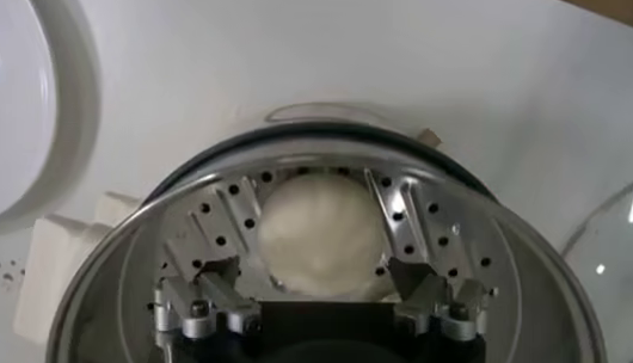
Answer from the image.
Tell me the distance from the viewpoint to the surface at (x=96, y=301). Answer in cm.
23.8 centimeters
What is the direct line distance between the surface at (x=555, y=66) and the surface at (x=474, y=86) (cm)?
7.5 centimeters
Between the surface at (x=259, y=208) and the surface at (x=20, y=4), which is nearer the lens?
The surface at (x=259, y=208)
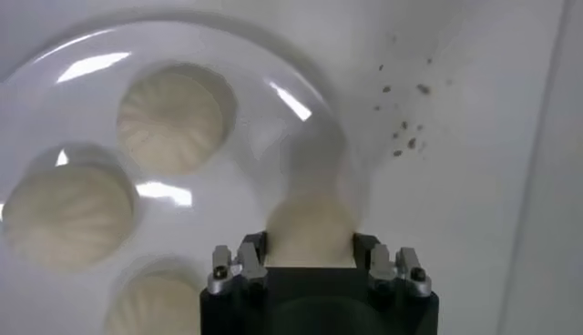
Tell me the distance from the viewpoint to the surface at (x=327, y=39). Answer in cm.
28.0 centimeters
What is the direct line distance between the surface at (x=322, y=86) and the surface at (x=53, y=198) (cm)?
24.4 centimeters
Between the surface at (x=453, y=320) and the surface at (x=340, y=138), which is nearer the lens?
The surface at (x=340, y=138)
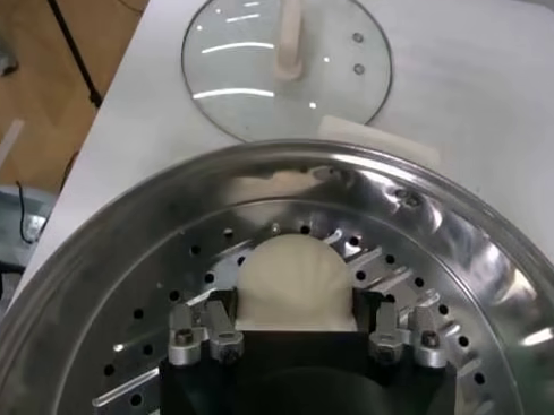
Tell me the distance from the viewpoint to the surface at (x=28, y=310). Answer in cm.
17.3 centimeters
What is the direct line distance between the surface at (x=107, y=188) and the surface at (x=277, y=325) (cm)?
28.5 centimeters
Between the surface at (x=512, y=74) and the surface at (x=297, y=357), which is nearer the lens?
The surface at (x=297, y=357)
